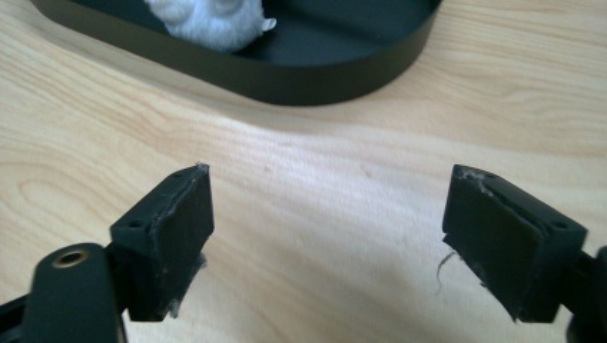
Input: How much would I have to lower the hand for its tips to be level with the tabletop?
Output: 0.03 m
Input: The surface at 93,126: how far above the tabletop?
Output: 0.00 m
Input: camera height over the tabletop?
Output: 0.13 m
